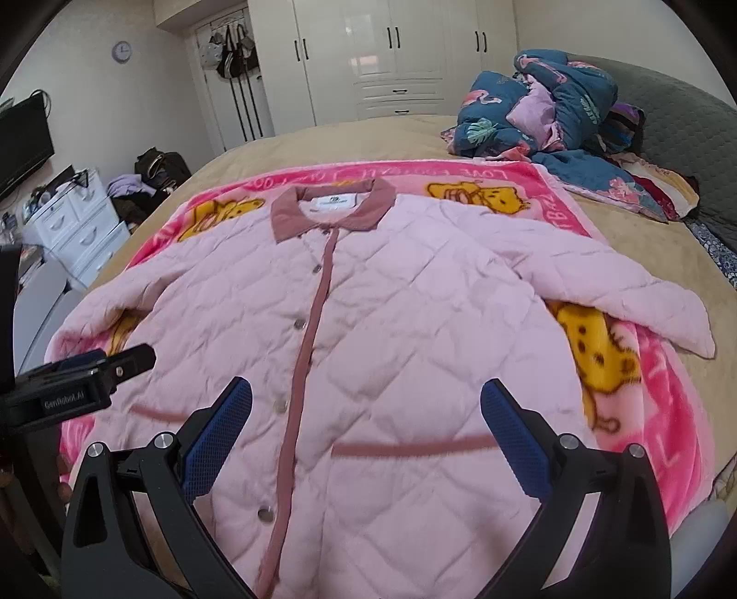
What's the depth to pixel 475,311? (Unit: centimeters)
From the viewpoint of this photo, pixel 475,311 is 27.7 cm away.
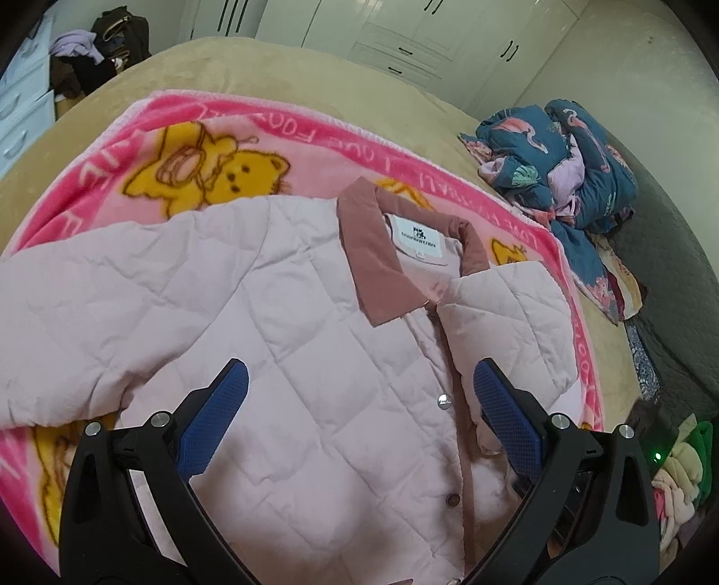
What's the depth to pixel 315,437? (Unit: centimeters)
From the viewpoint of this photo, pixel 315,437 is 18.4 cm away.
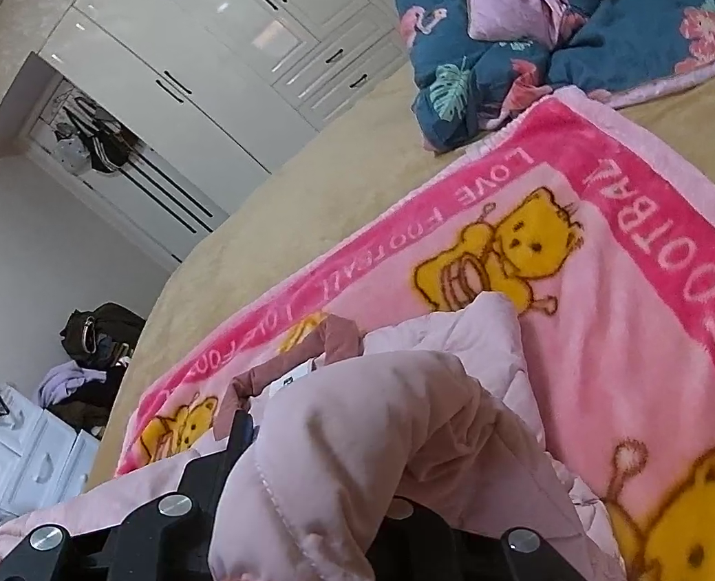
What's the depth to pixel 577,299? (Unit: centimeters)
From the viewpoint of this photo, pixel 577,299 is 34.2 cm away.
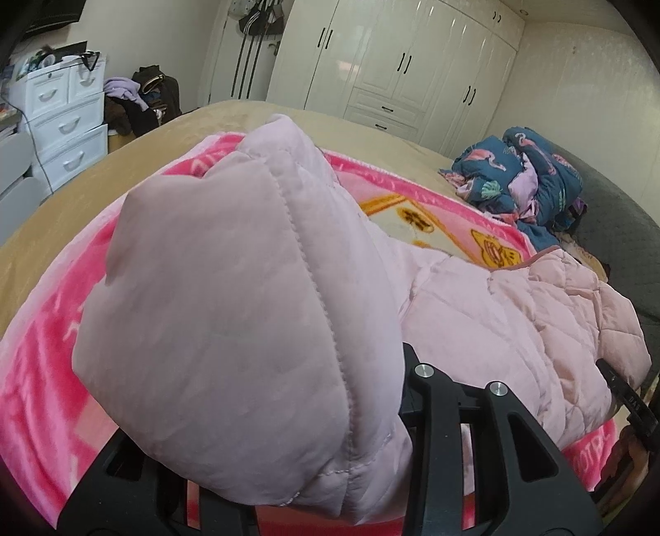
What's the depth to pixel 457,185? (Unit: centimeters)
From the viewpoint of this photo, pixel 457,185 is 98.8 cm away.
